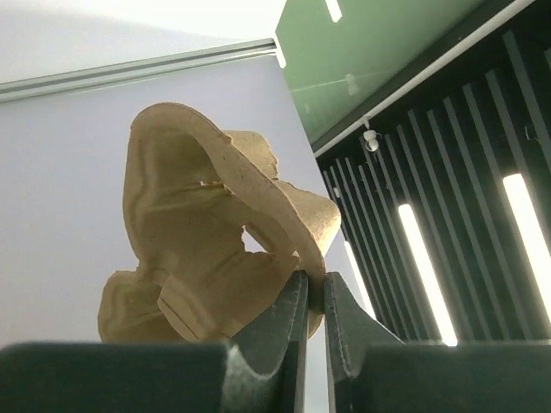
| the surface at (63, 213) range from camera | 882 mm |
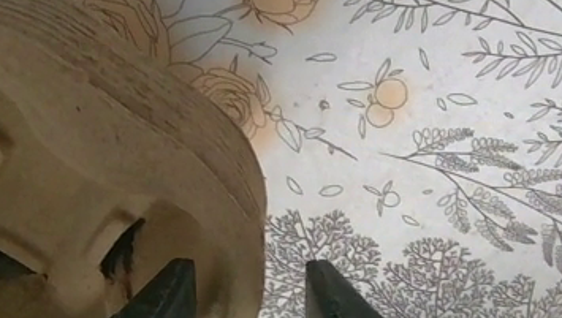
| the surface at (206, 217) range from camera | 138 mm |
